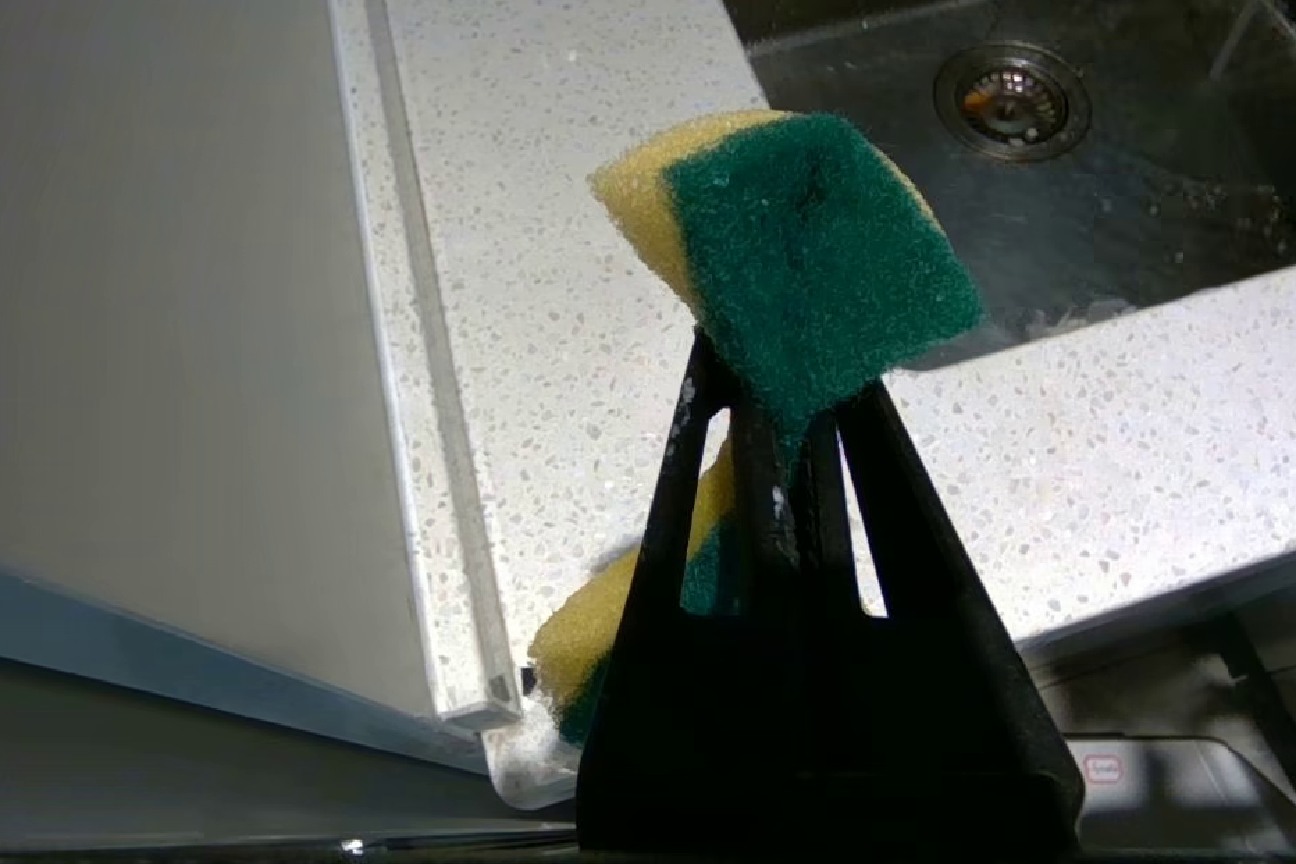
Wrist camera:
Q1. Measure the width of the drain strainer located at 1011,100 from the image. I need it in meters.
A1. about 0.11 meters

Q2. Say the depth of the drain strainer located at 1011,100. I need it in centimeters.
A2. about 67 centimeters

